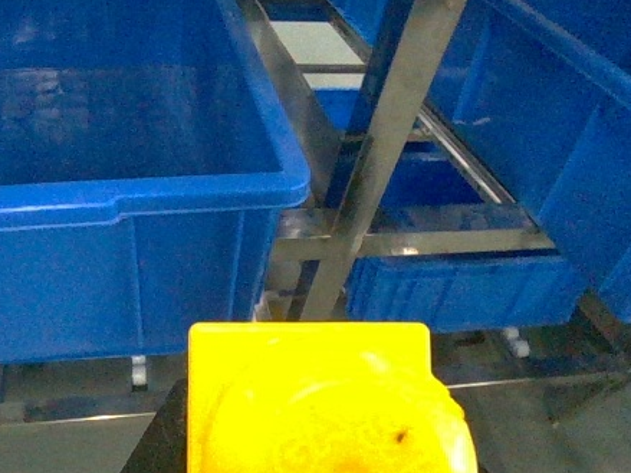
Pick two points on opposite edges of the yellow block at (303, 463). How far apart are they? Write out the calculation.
Physical size ≈ 3.3 cm
Endpoints: (187, 463), (476, 463)
Size in the image = 476 − 187 = 289 px
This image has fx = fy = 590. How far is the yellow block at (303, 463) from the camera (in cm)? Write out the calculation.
Depth = focal length × physical size / size in the image = 590 × 3.3 / 289 = 6.7 cm
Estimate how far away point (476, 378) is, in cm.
97.3
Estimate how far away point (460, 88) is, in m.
0.69
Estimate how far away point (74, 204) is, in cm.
31.4
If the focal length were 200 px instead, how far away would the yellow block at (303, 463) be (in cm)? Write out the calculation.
Depth = focal length × physical size / size in the image = 200 × 3.3 / 289 = 2.3 cm
